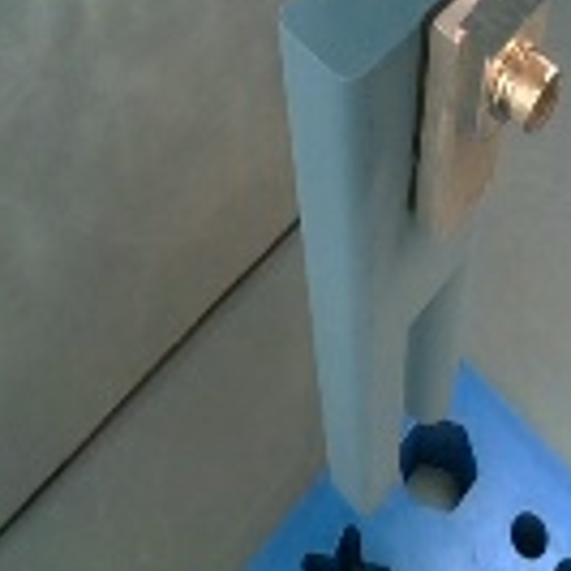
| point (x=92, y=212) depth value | 431 millimeters |
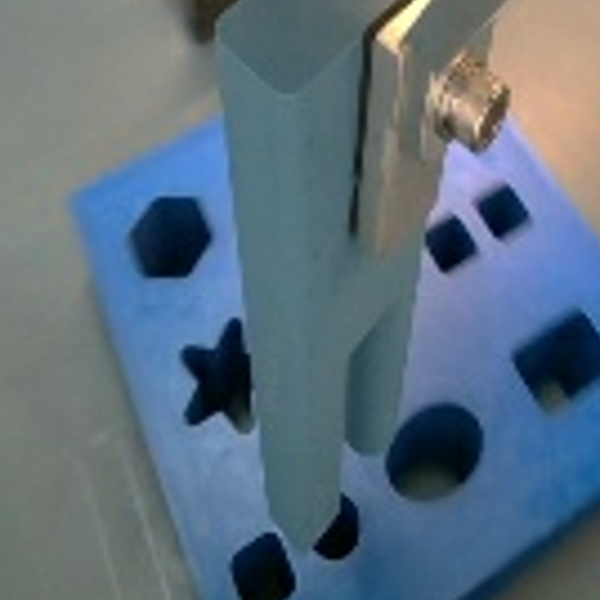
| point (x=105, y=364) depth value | 383 millimeters |
